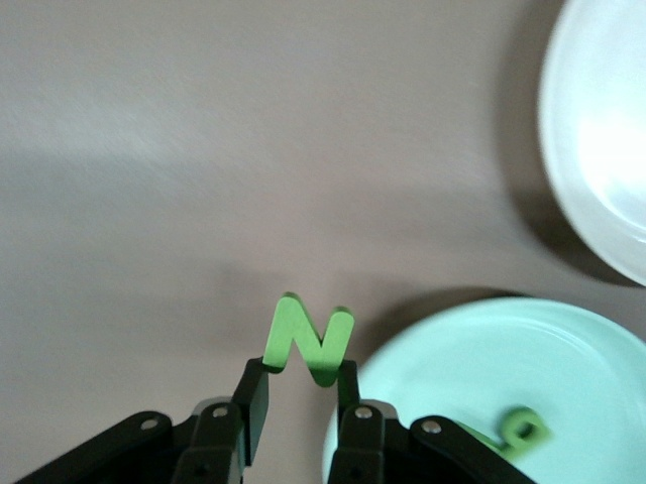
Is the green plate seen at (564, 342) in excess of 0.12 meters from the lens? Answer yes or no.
yes
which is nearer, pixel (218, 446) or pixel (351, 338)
pixel (218, 446)
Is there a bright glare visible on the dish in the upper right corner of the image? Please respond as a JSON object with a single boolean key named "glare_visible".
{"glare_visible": true}
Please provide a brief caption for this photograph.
Robot gripper holding a green letter near two plates
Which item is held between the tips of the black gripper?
A green letter-shaped piece
